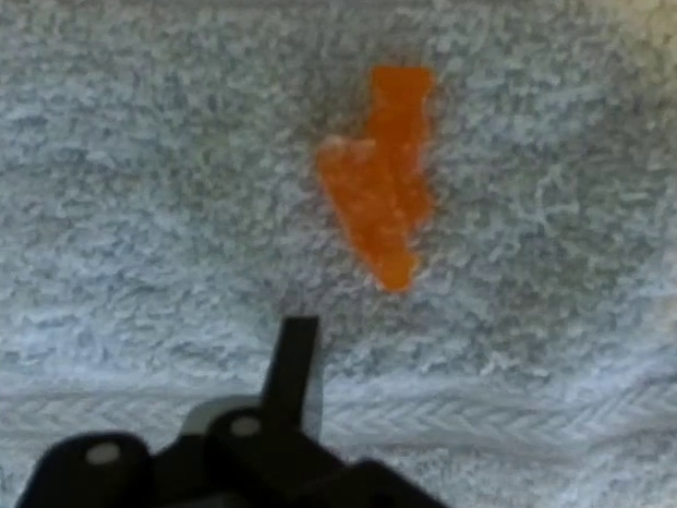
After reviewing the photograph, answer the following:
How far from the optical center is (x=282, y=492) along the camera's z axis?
0.100m

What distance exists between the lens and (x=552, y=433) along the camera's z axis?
168 millimetres

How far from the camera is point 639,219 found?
0.495 ft

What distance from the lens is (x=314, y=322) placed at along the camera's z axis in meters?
0.152

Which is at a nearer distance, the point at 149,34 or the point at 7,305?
the point at 149,34

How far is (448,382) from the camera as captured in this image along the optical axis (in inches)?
6.59

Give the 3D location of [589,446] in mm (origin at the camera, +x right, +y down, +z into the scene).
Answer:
(54, 41, 170)

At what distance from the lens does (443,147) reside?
0.491ft

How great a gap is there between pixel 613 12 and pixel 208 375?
10.8 centimetres

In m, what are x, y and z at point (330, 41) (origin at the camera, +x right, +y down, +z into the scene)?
(-0.001, -0.039, 0.145)

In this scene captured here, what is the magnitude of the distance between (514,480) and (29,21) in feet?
0.440

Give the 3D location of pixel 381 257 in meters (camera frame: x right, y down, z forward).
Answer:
(0.009, 0.001, 0.158)

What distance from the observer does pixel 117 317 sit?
0.551 feet

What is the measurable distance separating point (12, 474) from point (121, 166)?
0.078 metres

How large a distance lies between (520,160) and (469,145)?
0.034 feet

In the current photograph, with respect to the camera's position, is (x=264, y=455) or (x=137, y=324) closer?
(x=264, y=455)

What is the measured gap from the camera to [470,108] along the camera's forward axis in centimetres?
14.7

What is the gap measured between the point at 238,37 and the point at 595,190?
73 mm

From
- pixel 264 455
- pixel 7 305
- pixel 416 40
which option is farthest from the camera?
pixel 7 305

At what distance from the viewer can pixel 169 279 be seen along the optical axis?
0.541ft

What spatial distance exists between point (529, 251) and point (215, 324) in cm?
6.6

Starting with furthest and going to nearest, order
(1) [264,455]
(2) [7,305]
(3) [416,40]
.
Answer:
(2) [7,305]
(3) [416,40]
(1) [264,455]
